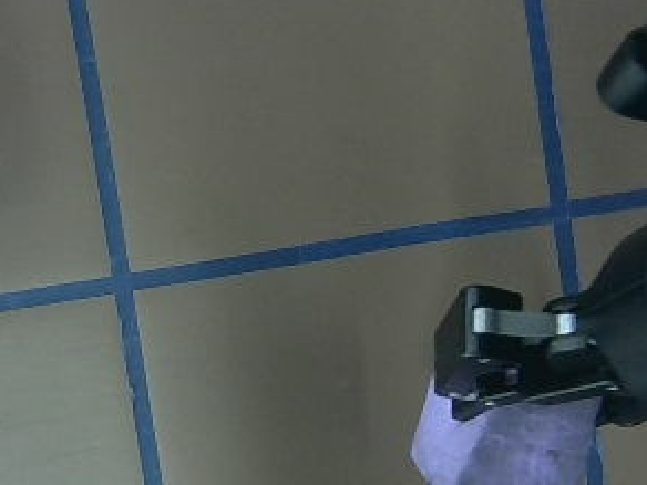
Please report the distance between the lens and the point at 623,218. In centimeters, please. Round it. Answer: About 58 centimeters.
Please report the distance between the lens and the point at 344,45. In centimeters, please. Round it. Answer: About 57 centimeters.
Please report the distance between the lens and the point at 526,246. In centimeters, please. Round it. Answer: About 58 centimeters.
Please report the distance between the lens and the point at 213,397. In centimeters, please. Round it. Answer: About 55 centimeters.
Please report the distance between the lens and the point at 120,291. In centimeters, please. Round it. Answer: About 55 centimeters.
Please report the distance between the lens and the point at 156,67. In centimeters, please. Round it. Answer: About 55 centimeters.
